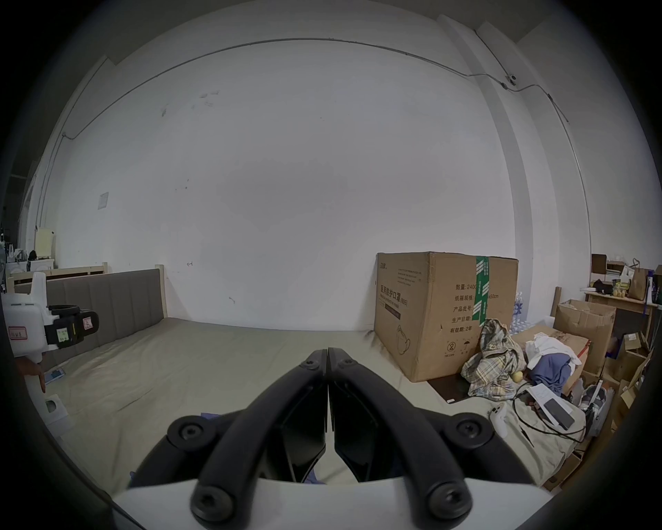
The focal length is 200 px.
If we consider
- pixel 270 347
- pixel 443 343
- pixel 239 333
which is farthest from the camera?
pixel 239 333

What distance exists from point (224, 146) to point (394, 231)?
1329 mm

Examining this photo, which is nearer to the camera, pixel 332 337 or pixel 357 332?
pixel 332 337

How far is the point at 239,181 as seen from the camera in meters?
1.118

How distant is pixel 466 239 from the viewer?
1.247 metres

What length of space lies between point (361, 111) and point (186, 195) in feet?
4.584

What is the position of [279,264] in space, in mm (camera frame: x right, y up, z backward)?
(-314, 7, -1165)

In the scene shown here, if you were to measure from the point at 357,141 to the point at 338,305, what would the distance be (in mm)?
1099

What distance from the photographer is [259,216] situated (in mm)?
1141

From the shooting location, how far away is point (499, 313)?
2.062 feet

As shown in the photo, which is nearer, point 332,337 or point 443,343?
point 443,343

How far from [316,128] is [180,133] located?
1143 millimetres

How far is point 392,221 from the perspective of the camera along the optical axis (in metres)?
1.200

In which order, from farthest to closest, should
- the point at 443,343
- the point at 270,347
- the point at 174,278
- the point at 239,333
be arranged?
the point at 174,278, the point at 239,333, the point at 270,347, the point at 443,343

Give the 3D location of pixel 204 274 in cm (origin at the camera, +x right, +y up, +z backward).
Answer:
(-83.9, -5.6, -113.2)

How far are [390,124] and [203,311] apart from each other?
74.51 inches

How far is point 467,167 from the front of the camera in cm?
121.8

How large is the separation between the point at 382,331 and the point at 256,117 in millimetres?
1668

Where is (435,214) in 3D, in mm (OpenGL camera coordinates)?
(733, 356, -1218)

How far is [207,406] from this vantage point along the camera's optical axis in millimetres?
414

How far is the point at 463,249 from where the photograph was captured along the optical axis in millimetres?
1250

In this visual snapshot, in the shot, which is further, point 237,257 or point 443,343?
point 237,257

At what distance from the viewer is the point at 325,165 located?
1152 millimetres
